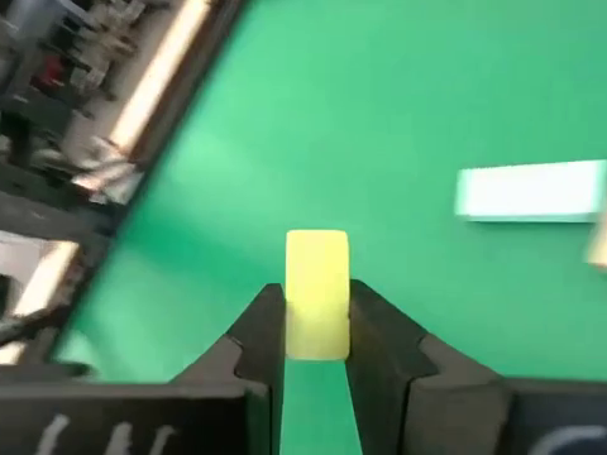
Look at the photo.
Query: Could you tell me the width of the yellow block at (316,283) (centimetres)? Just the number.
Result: 1.5
